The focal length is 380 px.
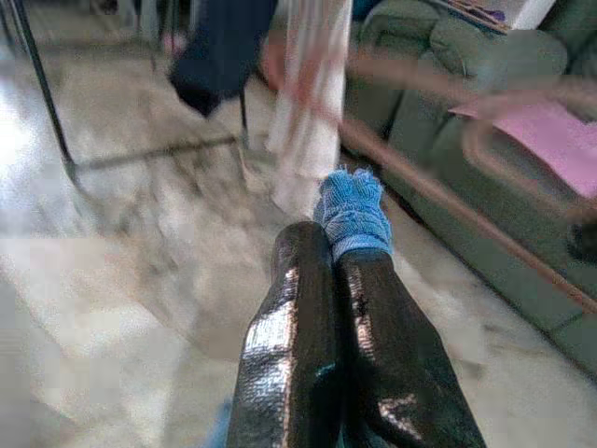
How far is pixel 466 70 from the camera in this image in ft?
3.24

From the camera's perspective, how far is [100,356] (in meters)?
0.75

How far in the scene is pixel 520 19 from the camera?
45.03 inches

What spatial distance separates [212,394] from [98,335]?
26.7 cm

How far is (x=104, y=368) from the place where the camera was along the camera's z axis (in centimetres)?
73.9

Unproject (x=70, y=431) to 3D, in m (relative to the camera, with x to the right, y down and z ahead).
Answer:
(-0.400, 0.367, 0.656)

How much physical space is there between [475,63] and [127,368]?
109.8 cm

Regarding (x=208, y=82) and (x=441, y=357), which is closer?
(x=441, y=357)

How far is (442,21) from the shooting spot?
3.449 ft

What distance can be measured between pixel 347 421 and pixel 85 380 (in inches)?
32.32

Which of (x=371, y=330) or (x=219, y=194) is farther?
(x=219, y=194)

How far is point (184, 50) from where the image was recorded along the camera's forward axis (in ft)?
1.73

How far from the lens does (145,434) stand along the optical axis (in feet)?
2.24

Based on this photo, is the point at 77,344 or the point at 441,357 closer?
the point at 441,357

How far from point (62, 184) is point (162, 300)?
0.46 m

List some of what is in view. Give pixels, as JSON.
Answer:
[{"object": "long pink bar", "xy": [439, 196]}]

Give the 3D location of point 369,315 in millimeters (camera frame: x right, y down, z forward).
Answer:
(12, 16, 64)

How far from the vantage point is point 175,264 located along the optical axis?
935 millimetres
